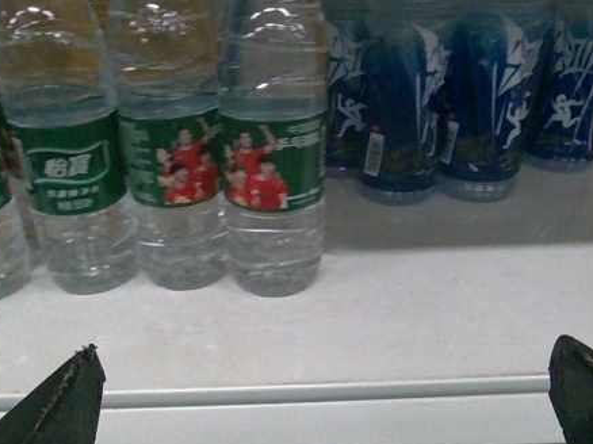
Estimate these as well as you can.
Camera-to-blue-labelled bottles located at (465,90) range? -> About 436 mm
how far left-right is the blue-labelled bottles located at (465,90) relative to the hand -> 146 mm right
